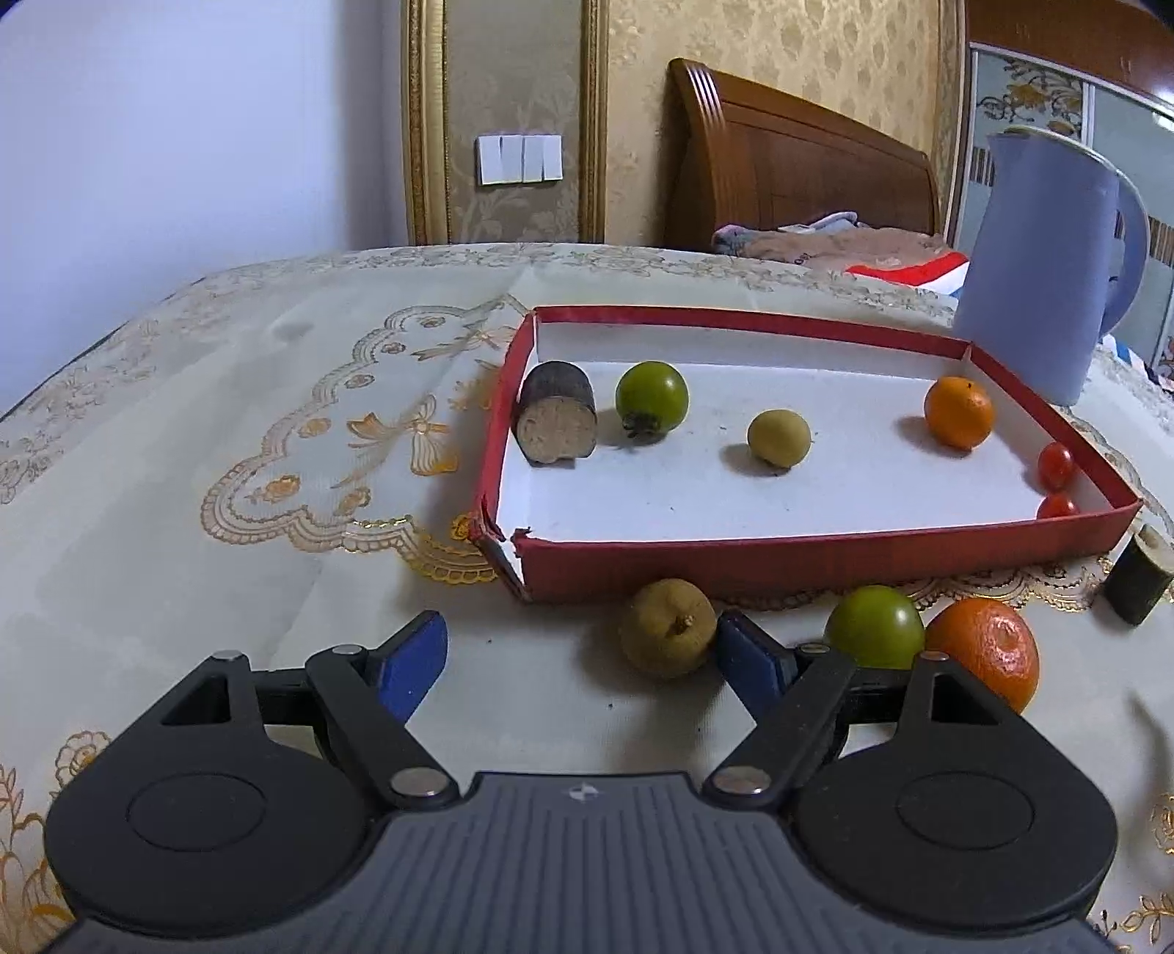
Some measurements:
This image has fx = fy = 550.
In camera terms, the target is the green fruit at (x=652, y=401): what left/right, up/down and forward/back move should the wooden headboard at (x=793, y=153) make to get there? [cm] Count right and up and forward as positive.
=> [-54.6, -87.1, -97.5]
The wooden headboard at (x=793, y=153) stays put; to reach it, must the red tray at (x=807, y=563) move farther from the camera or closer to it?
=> farther
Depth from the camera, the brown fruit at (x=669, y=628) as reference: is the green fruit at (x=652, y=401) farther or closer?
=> farther
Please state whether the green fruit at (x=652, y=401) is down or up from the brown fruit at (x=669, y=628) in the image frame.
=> up
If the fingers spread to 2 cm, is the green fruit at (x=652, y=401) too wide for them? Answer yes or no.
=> Yes
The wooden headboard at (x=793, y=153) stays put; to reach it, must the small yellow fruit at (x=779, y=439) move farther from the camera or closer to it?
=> farther
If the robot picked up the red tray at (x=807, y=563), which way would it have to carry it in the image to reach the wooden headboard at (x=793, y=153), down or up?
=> up
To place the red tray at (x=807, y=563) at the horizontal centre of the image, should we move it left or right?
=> left
